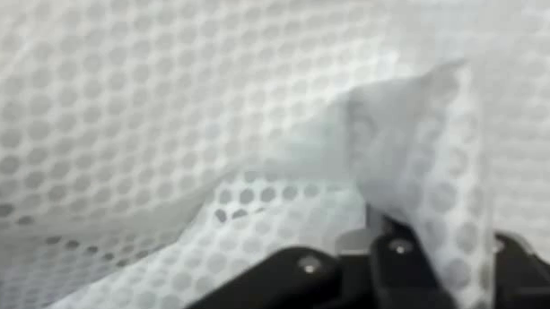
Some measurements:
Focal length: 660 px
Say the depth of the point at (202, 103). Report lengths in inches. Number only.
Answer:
6.8
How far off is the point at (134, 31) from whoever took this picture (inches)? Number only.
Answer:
6.5
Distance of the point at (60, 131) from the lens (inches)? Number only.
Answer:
6.5
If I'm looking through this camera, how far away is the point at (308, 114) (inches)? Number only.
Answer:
6.9
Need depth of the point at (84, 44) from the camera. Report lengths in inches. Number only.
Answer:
6.4
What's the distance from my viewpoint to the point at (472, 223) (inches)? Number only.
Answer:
4.8
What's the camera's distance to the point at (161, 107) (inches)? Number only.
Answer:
6.7
